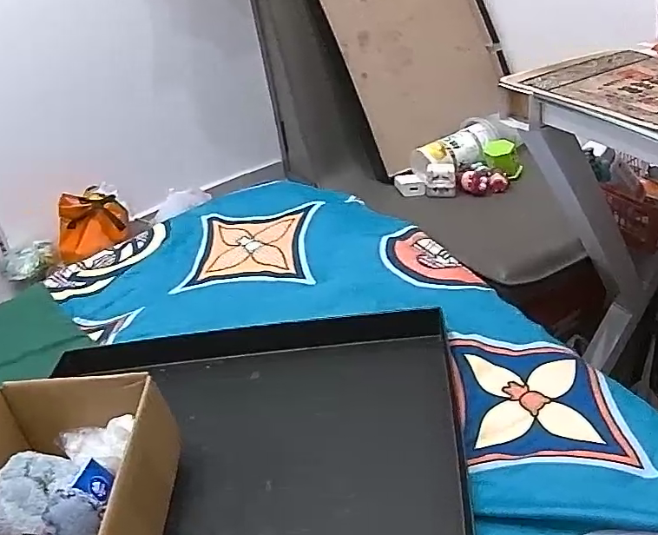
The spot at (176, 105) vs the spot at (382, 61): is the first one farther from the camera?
yes
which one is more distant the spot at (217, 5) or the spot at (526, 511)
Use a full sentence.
Of the spot at (217, 5) and the spot at (526, 511), the one sitting further away is the spot at (217, 5).
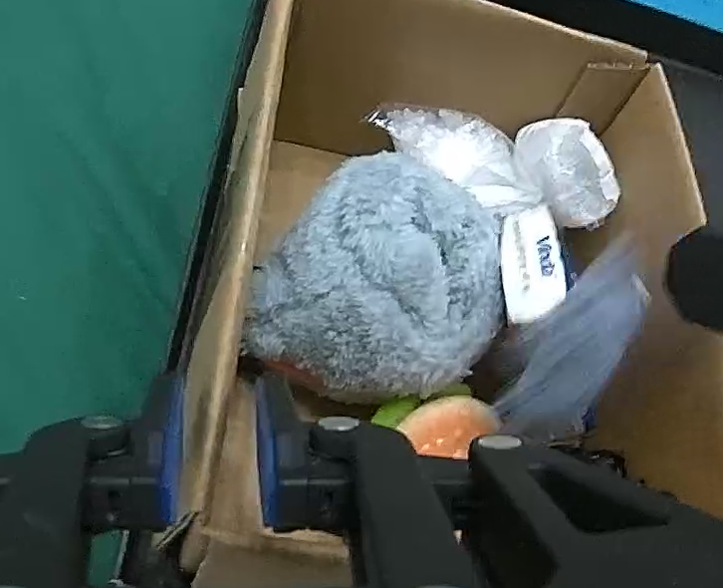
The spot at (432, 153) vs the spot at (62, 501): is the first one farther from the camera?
yes
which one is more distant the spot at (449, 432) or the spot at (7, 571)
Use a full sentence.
Of the spot at (449, 432) and the spot at (7, 571), the one sitting further away is the spot at (449, 432).
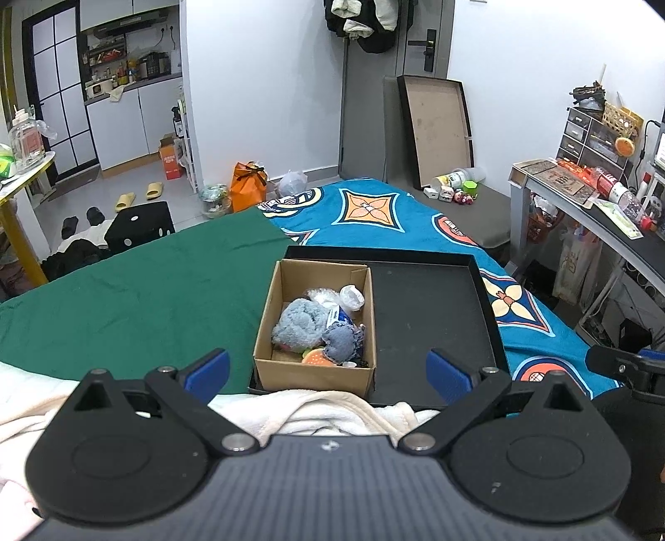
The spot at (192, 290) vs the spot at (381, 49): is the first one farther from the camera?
no
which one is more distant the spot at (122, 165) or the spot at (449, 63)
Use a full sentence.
Of the spot at (122, 165) and the spot at (449, 63), the one sitting further away is the spot at (122, 165).
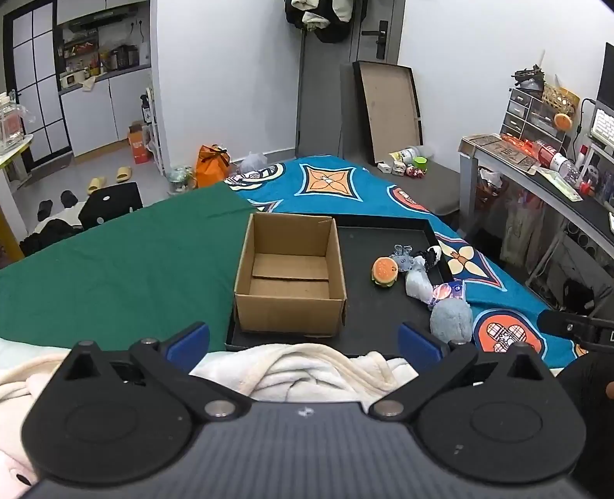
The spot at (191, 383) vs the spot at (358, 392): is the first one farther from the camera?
no
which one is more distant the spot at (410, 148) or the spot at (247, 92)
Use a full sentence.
Of the spot at (410, 148) and the spot at (247, 92), the one sitting further away is the spot at (247, 92).
